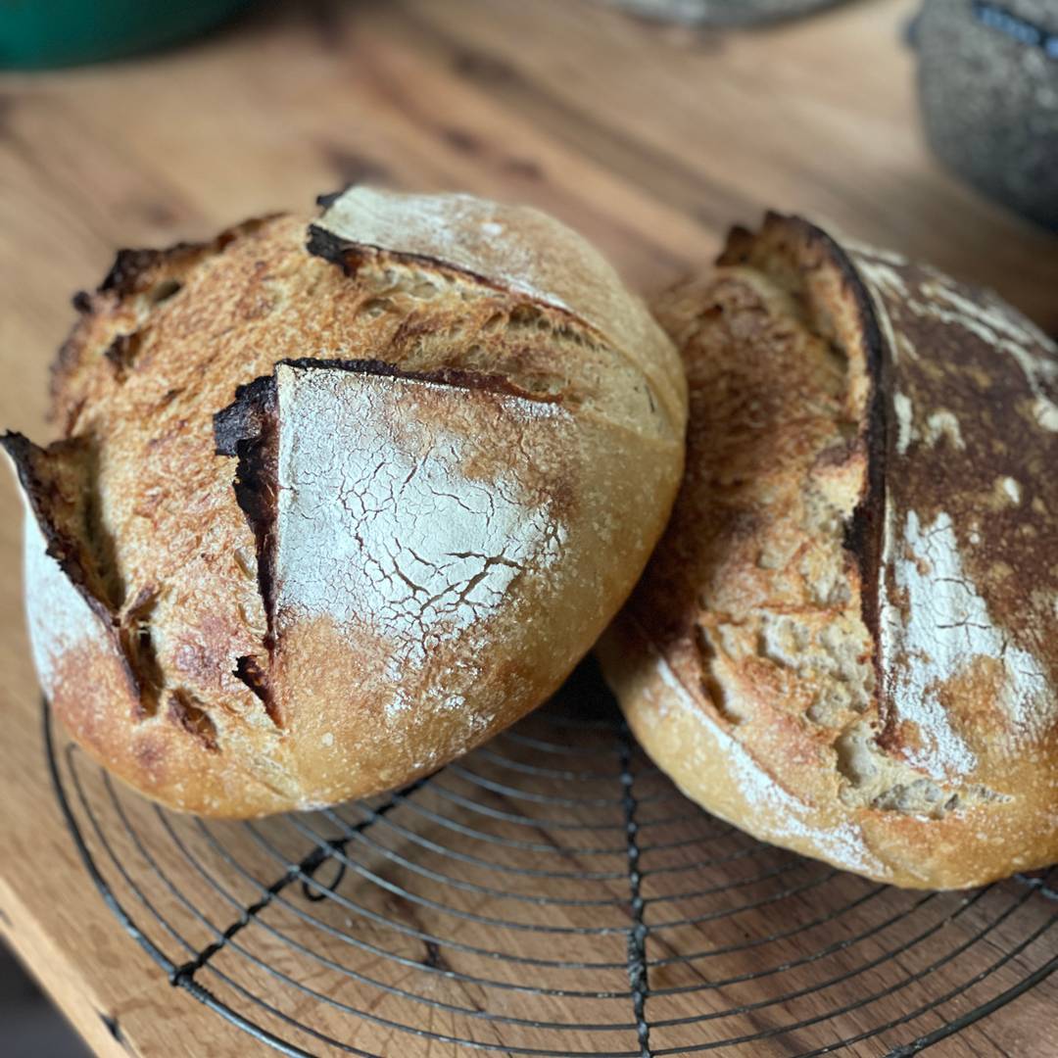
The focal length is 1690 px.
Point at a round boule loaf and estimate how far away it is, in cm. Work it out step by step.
Location: (338, 495)
Edges: (52, 697), (629, 294)
Size in the image = √((629 - 52)² + (697 - 294)²) = 704 px
Actual size ≈ 20.0 cm
Distance = focal length · actual size / size in the image = 1690 · 20.0 / 704 = 48.0 cm
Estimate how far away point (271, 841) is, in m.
0.537
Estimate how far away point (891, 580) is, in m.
0.479
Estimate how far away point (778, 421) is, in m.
0.519
